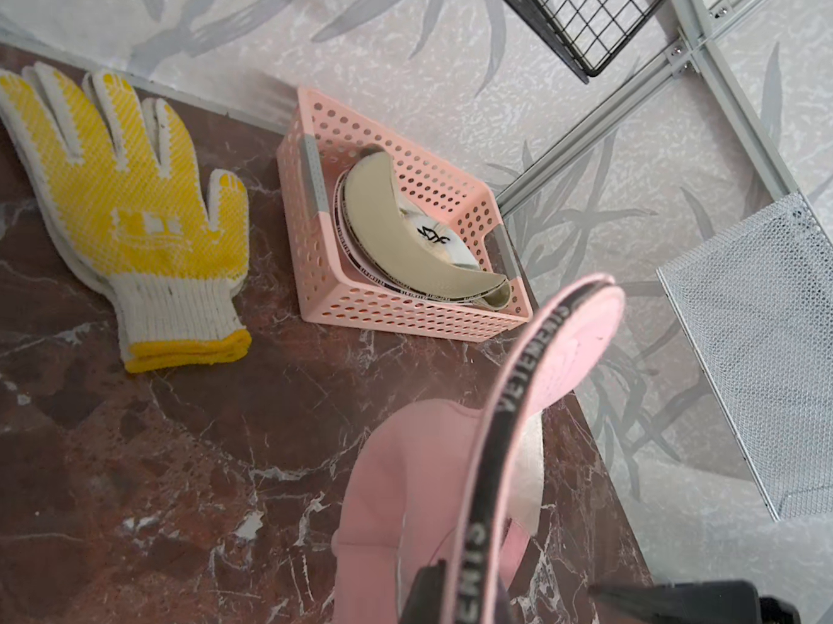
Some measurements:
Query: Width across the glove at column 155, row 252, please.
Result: 138 mm
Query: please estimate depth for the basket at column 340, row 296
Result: 368 mm
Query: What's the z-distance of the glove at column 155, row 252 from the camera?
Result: 316 mm
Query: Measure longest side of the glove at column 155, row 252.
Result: 236 mm
